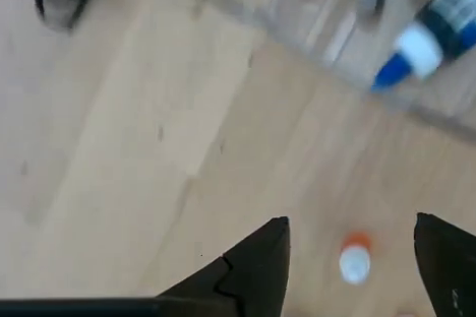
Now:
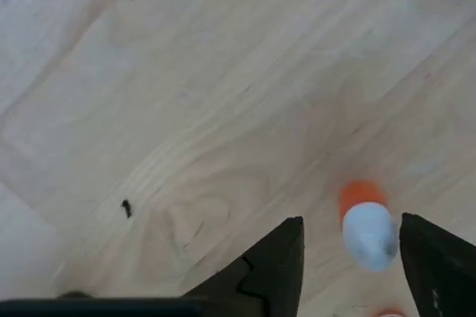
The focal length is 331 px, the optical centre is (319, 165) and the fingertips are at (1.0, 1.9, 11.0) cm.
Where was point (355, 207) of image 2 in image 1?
[347, 249]
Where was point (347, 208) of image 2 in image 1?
[343, 250]
